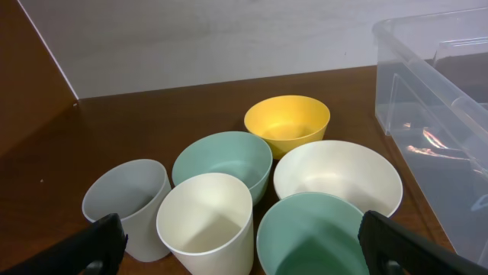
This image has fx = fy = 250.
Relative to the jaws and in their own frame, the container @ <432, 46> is 26.4 centimetres right, 3.7 centimetres up and 29.7 centimetres forward.
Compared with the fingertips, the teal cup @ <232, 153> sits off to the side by 1.7 centimetres left.
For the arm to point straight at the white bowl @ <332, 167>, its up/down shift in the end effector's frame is 8.9 centimetres down.
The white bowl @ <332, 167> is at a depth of 29.6 centimetres.
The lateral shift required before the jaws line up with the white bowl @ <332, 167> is 10.5 centimetres right.
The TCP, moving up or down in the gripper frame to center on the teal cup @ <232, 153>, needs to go 9.9 centimetres down.
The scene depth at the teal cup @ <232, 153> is 34.6 centimetres.
